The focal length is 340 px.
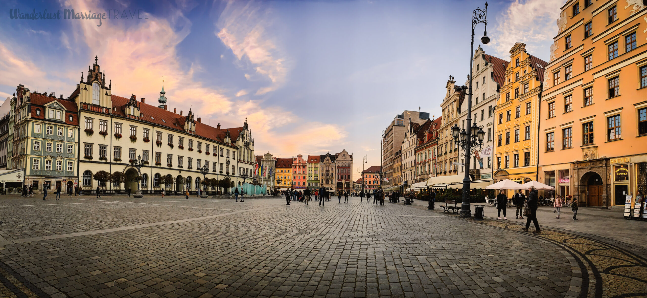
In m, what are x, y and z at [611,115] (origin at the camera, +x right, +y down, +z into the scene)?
(21.66, -2.50, 25.64)

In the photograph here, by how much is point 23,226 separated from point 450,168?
5097 cm

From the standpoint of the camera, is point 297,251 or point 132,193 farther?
point 132,193

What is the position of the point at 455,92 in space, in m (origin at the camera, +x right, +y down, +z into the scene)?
(20.53, -8.78, 53.00)

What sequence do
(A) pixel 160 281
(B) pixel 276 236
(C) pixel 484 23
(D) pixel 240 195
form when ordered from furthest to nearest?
(D) pixel 240 195, (C) pixel 484 23, (B) pixel 276 236, (A) pixel 160 281

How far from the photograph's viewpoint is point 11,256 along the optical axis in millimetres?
6348

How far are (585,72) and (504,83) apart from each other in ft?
40.8

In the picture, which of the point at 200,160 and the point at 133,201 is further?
the point at 200,160

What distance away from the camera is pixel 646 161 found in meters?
22.9

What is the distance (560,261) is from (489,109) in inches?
1629

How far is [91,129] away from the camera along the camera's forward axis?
162 ft

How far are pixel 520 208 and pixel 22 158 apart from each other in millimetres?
58271

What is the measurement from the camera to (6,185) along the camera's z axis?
46844 mm

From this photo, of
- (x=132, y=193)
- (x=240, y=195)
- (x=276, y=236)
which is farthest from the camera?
(x=132, y=193)

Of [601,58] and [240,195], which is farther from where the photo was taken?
[240,195]

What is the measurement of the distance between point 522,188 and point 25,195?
153ft

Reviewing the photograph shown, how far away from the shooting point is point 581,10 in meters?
29.4

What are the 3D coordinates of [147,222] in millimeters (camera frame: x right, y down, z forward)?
(-6442, 2678, 12477)

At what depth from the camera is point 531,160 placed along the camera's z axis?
35000mm

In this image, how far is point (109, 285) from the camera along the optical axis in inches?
188

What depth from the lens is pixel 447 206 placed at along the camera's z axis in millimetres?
20953

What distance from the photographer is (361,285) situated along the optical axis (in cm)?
500

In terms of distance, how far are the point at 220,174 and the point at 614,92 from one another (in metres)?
70.0
